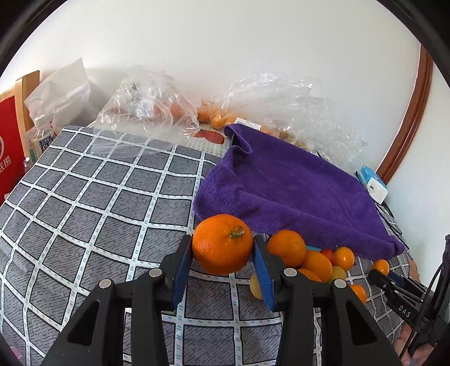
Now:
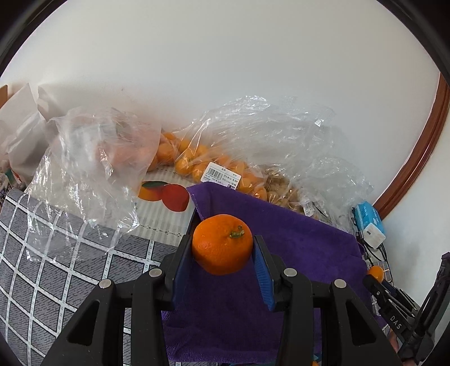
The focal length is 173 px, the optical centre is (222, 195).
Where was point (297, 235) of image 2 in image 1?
[308, 169]
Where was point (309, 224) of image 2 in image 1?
[316, 161]
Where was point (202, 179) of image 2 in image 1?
hidden
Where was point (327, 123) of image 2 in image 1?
[320, 94]
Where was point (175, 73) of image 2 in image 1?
[206, 60]
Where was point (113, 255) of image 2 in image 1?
[174, 156]
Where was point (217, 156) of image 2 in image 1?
[242, 114]
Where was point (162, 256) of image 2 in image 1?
[212, 159]
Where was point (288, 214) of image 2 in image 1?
[298, 151]
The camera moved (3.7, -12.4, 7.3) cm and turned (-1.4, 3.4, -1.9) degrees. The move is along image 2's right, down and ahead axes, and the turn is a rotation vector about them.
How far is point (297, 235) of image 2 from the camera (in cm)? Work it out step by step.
In image 1: (308, 169)
Lens distortion: too large to triangulate
Depth by eye ~ 26.3 cm
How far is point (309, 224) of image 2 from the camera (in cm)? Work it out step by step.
In image 1: (316, 161)
Lens distortion: too large to triangulate
Depth by eye ~ 26.2 cm
